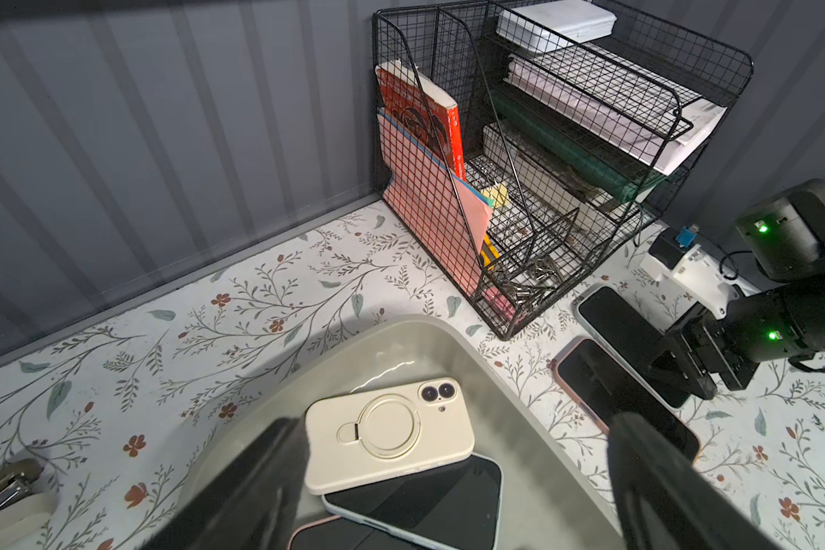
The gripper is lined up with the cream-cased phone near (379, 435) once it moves 7 cm to the left and 23 cm down.
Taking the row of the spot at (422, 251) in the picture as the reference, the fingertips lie below it.
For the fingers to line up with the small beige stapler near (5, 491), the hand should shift 34 cm to the left.
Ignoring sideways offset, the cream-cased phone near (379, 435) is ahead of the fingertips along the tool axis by 16 cm.
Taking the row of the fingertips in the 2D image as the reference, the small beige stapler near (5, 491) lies below it.
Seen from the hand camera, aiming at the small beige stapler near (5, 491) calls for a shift down.
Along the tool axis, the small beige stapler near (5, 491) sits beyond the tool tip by 11 cm.
